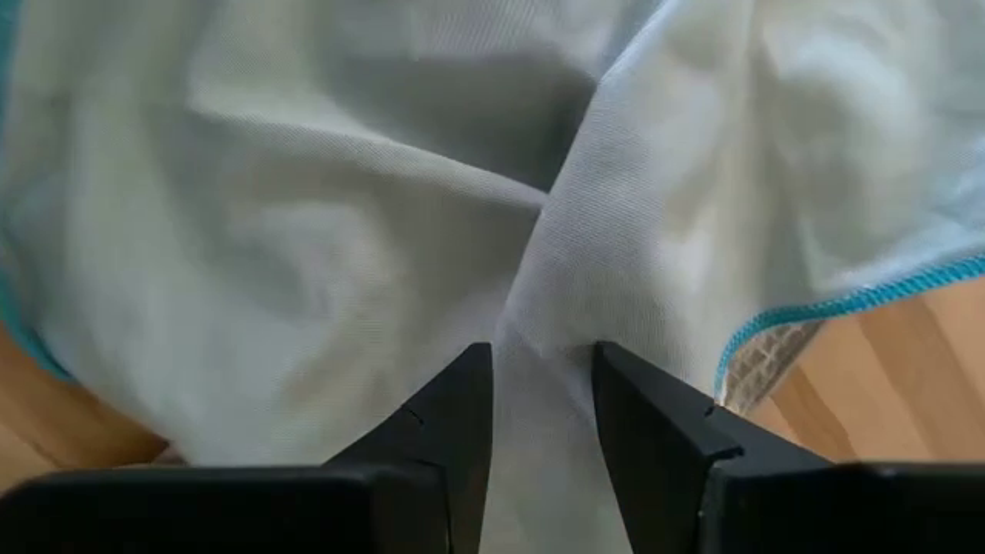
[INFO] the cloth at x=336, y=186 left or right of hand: left
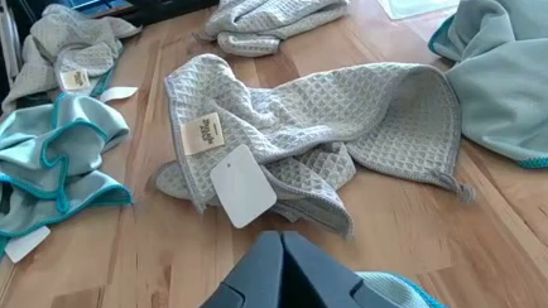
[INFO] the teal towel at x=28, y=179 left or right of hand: left
